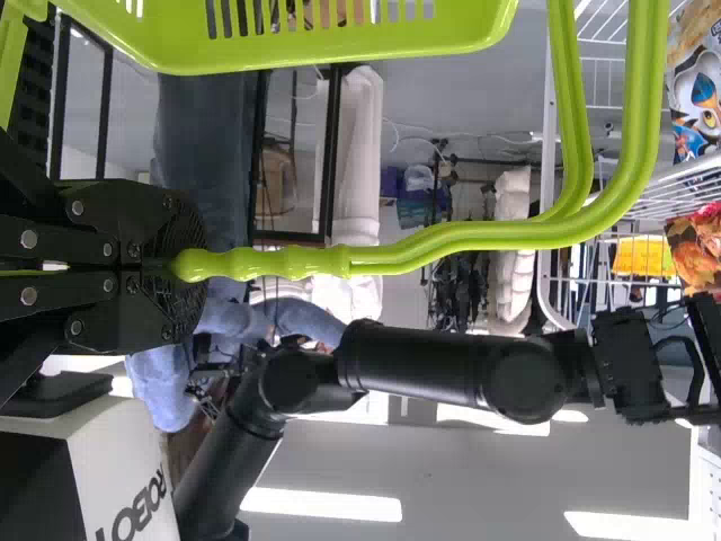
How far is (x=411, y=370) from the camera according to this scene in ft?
1.311

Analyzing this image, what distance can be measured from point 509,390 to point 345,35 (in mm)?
300

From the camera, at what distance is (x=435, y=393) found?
1.286 ft

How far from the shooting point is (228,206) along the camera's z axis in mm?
1092

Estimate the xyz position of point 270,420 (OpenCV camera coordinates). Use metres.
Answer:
(-0.097, 0.170, 0.483)

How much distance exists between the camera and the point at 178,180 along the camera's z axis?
1.074 metres

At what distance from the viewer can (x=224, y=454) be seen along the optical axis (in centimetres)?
49.5

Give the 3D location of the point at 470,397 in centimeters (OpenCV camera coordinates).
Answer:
(9.4, 11.2, 37.5)

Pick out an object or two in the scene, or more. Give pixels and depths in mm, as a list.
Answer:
- basket (304, 47): 316 mm

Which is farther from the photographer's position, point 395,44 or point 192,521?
point 192,521

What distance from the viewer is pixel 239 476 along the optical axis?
49.8 centimetres

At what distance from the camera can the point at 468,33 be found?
11.51 inches

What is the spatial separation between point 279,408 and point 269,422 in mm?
46

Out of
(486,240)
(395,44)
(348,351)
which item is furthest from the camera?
(348,351)

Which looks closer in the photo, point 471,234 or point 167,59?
point 471,234

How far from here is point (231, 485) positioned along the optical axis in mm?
497

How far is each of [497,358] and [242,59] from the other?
0.308 metres

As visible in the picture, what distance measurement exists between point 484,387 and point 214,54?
0.335 m
